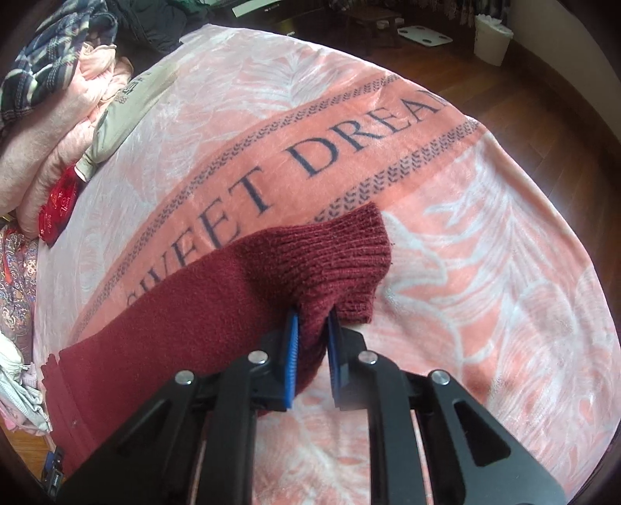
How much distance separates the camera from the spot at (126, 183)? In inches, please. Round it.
roughly 9 in
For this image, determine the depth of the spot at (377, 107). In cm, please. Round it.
roughly 18 cm
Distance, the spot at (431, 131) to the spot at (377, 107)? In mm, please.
roughly 54 mm
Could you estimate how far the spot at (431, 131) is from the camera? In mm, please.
roughly 168 mm
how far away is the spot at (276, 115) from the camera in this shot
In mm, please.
roughly 197 mm
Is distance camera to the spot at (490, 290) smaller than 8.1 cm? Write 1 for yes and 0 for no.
0
